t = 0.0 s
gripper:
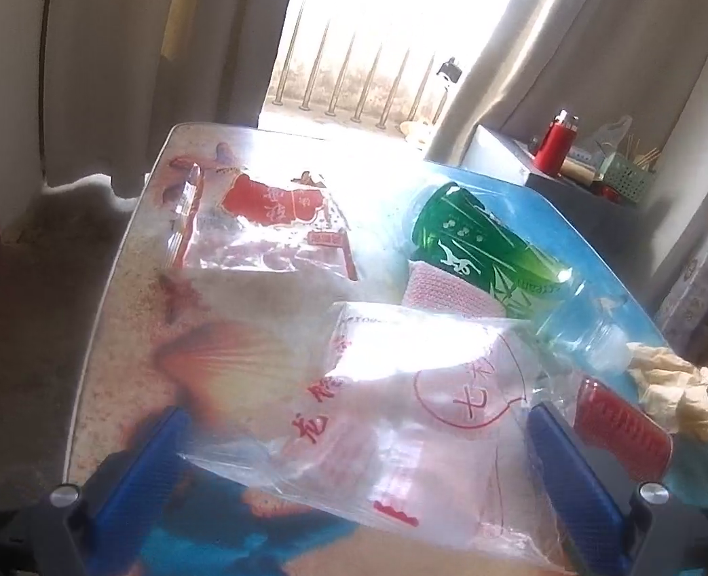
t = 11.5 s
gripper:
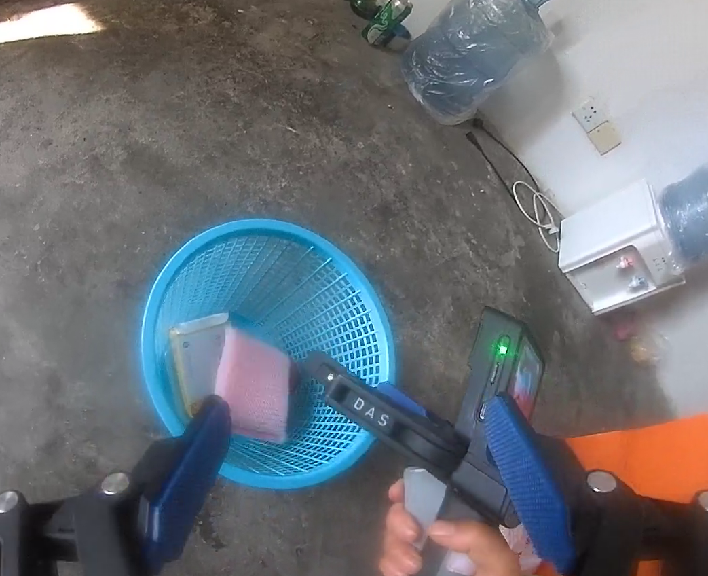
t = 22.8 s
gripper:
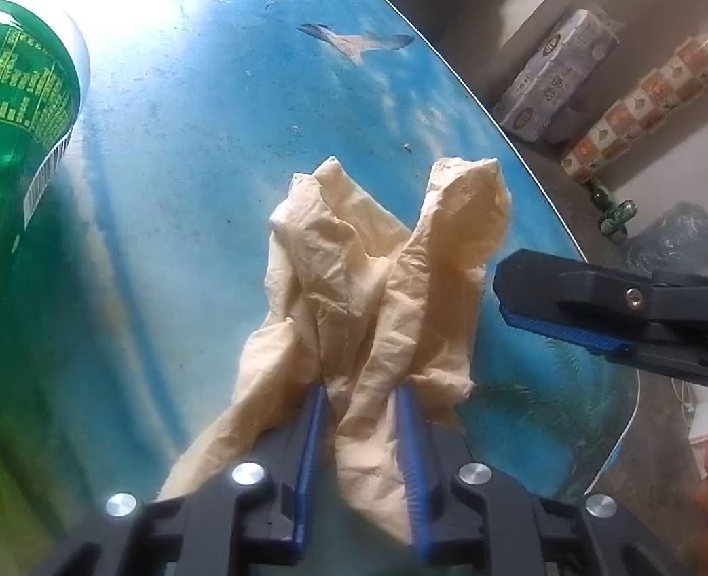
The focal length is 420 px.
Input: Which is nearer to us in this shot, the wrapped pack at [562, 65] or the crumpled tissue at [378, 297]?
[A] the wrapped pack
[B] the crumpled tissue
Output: [B] the crumpled tissue
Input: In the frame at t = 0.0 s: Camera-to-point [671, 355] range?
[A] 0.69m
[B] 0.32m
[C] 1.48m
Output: [B] 0.32m
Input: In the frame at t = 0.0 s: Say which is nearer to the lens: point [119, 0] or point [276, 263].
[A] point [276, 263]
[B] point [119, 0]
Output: [A] point [276, 263]
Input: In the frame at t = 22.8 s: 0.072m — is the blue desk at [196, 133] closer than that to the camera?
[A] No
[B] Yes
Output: [A] No
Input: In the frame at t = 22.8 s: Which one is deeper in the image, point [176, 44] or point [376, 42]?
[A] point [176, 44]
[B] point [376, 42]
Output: [B] point [376, 42]
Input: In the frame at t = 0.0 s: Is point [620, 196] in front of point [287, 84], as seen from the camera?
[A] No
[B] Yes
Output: [B] Yes
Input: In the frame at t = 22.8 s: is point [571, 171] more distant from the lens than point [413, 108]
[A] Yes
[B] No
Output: [A] Yes
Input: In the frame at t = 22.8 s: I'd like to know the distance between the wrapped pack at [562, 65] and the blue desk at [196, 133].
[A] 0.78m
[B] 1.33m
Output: [B] 1.33m
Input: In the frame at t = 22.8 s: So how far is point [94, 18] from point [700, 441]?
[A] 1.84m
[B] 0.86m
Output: [A] 1.84m
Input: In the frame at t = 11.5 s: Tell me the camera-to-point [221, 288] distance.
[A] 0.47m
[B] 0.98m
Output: [A] 0.47m
